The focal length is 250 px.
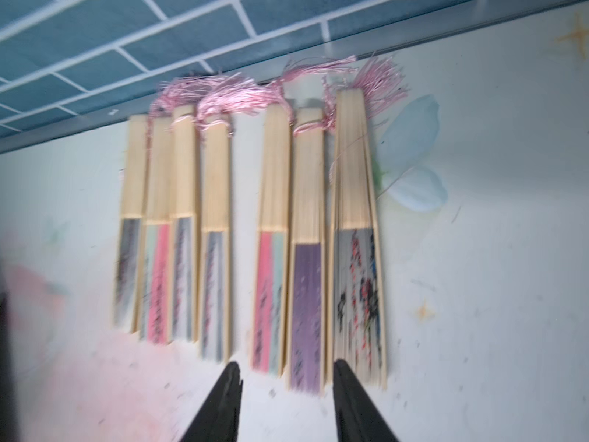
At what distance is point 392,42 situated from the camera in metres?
0.202

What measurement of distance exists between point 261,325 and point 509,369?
166 mm

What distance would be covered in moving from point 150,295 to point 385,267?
21.2 centimetres

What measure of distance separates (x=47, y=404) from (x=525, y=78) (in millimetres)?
529

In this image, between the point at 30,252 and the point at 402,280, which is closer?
the point at 402,280

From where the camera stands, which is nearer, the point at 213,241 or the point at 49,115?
the point at 213,241

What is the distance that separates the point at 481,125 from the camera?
0.184 meters

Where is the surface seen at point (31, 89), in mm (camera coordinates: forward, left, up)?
(271, 306, 142)

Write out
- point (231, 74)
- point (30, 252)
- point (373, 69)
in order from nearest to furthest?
point (373, 69) → point (231, 74) → point (30, 252)

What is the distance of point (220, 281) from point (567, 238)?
0.240 metres

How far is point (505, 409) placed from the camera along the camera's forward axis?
161 mm

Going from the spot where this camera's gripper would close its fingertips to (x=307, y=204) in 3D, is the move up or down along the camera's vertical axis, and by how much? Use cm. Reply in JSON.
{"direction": "up", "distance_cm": 6.5}

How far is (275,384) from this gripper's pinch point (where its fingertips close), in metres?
0.126

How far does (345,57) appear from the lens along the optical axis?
0.213 meters

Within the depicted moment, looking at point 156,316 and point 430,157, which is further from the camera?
point 156,316

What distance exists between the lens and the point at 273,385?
19.8 centimetres

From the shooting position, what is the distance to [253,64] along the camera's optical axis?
233mm

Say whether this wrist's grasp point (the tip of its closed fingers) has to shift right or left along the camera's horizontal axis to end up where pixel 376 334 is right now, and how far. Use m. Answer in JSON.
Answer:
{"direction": "right", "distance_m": 0.064}

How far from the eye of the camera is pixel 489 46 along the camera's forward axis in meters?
0.190

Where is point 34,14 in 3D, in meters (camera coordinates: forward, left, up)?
(0.189, 0.209, 0.154)

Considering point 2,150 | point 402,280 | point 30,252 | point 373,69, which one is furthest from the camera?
point 2,150

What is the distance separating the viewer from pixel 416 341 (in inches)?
6.94

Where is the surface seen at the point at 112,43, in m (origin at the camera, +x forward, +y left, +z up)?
(0.214, 0.163, 0.147)

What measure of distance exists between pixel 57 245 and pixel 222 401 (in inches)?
13.42

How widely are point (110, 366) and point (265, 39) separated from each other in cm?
33.0

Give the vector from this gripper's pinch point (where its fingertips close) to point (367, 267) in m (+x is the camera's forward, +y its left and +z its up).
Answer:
(0.094, -0.059, 0.020)

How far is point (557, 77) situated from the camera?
0.581 ft
